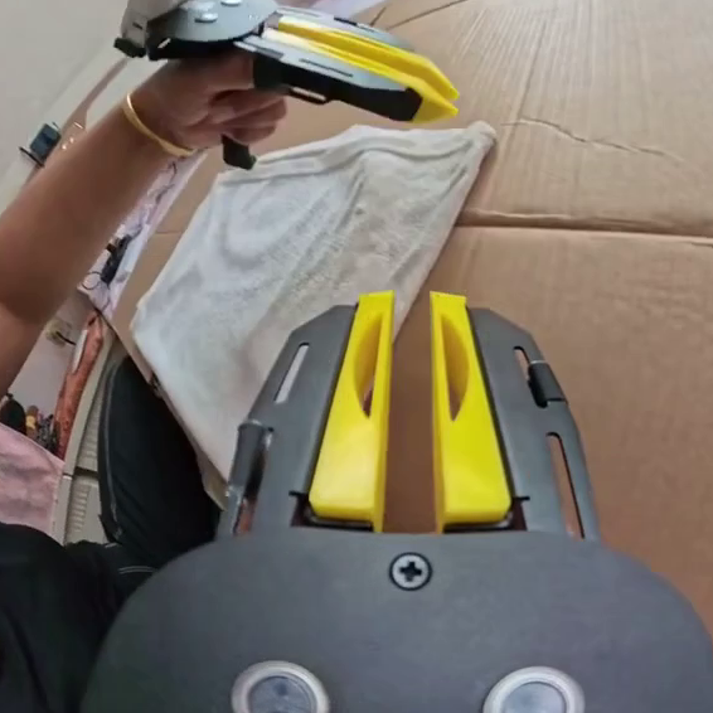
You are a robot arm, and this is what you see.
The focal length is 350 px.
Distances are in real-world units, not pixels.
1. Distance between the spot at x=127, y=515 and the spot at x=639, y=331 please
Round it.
About 82 cm.
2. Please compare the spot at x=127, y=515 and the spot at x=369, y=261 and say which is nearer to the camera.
The spot at x=369, y=261.
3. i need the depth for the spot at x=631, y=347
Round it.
About 14 cm.
